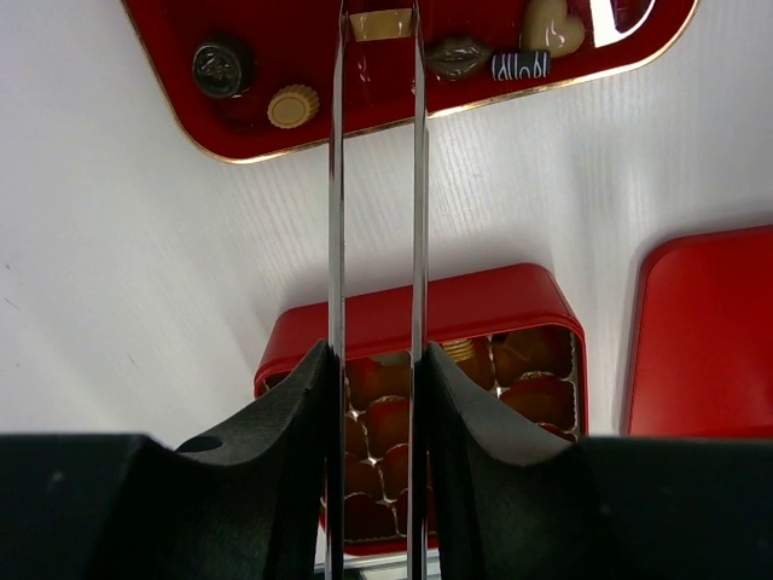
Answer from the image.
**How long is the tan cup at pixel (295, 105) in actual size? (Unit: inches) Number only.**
1.0

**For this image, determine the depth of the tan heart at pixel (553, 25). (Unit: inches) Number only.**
8.1

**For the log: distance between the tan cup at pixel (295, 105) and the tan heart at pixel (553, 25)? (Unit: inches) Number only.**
4.8

